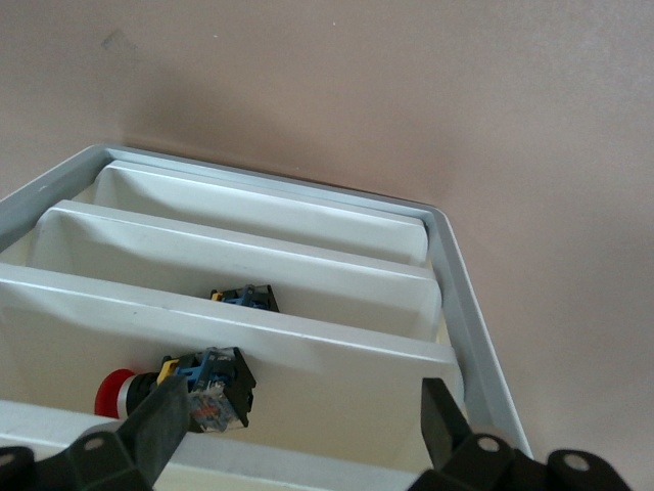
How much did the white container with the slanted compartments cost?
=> Can't tell from the photo.
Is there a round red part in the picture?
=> Yes, there is a round red part at the lower left.
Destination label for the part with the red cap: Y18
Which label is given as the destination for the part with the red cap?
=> The destination label is Y18.
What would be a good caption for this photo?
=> A robot gripper reaches toward a white storage unit holding small electrical-looking parts.
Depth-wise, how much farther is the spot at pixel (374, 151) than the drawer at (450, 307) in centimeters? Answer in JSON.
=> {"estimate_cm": 6.2}
